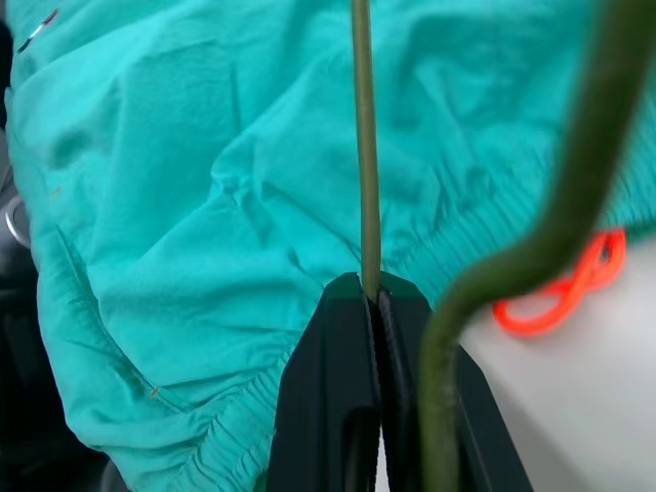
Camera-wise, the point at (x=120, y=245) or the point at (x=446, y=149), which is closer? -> the point at (x=446, y=149)
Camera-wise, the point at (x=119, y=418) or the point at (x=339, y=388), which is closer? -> the point at (x=339, y=388)
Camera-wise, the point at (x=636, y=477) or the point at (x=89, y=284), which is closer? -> the point at (x=636, y=477)
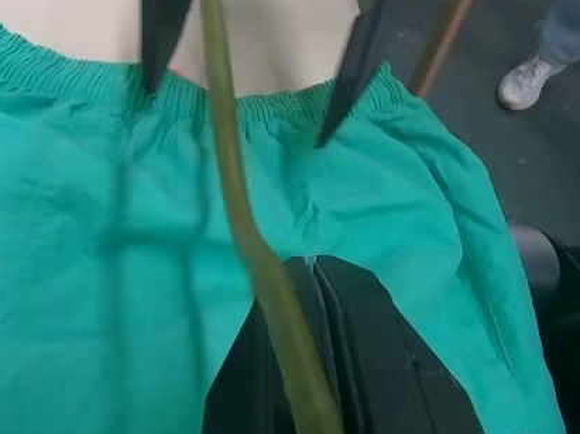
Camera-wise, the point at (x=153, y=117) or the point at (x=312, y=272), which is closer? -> the point at (x=312, y=272)
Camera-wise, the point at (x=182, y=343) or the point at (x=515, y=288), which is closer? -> the point at (x=182, y=343)
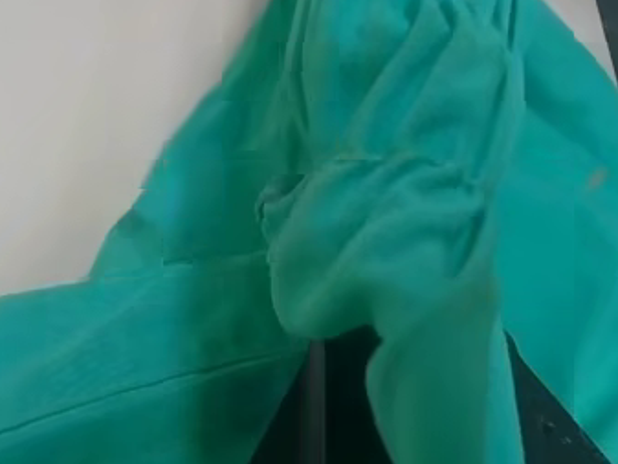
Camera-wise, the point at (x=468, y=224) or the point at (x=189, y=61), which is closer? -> the point at (x=468, y=224)
